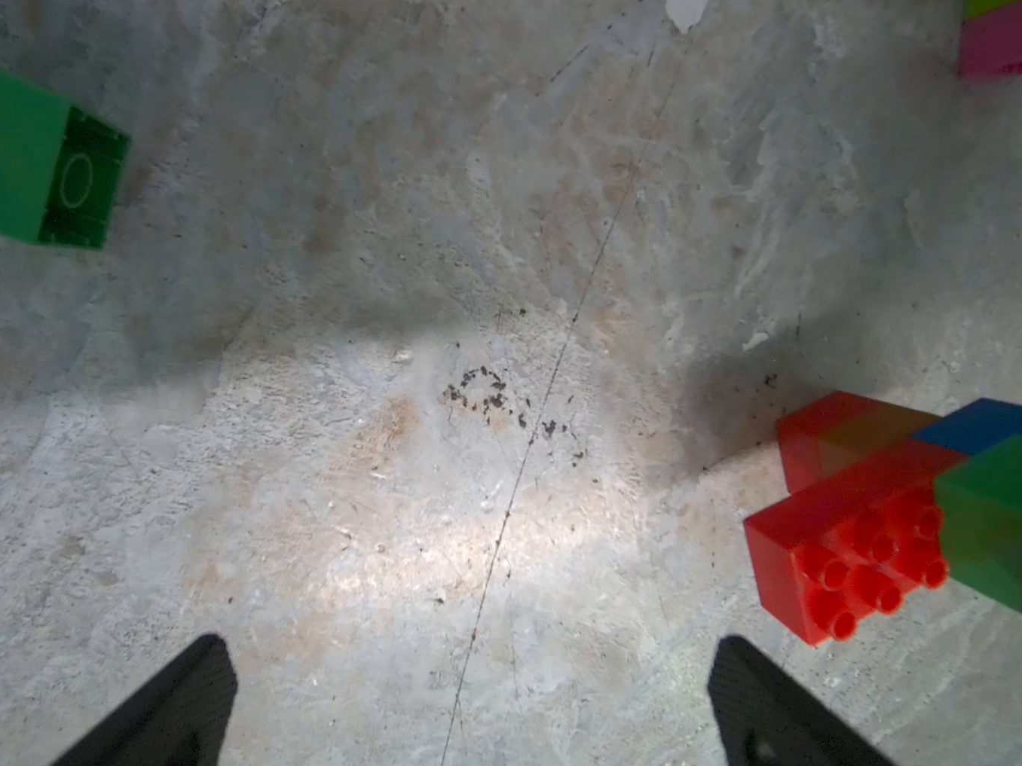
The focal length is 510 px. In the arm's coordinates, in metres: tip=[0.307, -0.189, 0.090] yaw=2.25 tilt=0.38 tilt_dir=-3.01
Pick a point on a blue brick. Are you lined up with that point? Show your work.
Blue brick: at (985, 422)
Spot straight below the gripper: (423, 484)
Offset right in the picture ≈ 0.173 m
Offset up in the picture ≈ 0.023 m
Picture right, in the arm's axes = (cos(yaw), sin(yaw)) = (cos(2.25), sin(2.25)) = (-0.628, 0.778)
Picture up, in the arm's axes = (-sin(yaw), cos(yaw)) = (-0.778, -0.628)
Move = offset right × picture right + offset up × picture up = 0.173 × (-0.628, 0.778) + 0.023 × (-0.778, -0.628) = (-0.127, 0.120) m
New position = tip + move = (0.307, -0.189) + (-0.127, 0.120) = (0.180, -0.069) m
Distance to move = √((-0.127)² + 0.120²) = 0.175 m
Lined up (within 0.02 m)? 0.175 ≥ 0.02, so no
